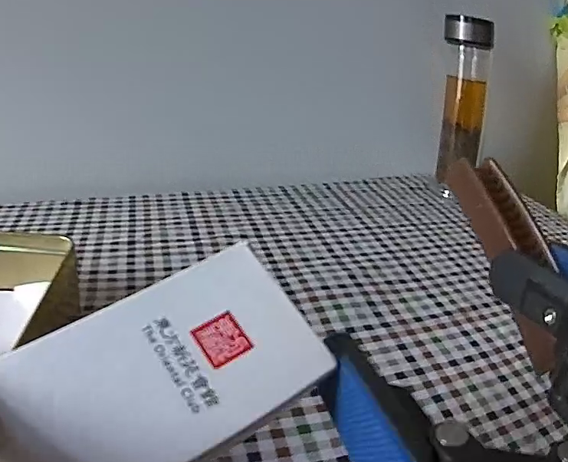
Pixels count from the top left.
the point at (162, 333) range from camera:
10.2 cm
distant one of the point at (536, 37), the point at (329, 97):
The point at (536, 37)
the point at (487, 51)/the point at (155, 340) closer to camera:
The point at (155, 340)
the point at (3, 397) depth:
8.4 cm
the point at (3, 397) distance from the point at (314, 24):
47.6 cm
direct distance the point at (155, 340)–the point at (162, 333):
0.2 cm
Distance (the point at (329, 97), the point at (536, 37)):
38.0 cm
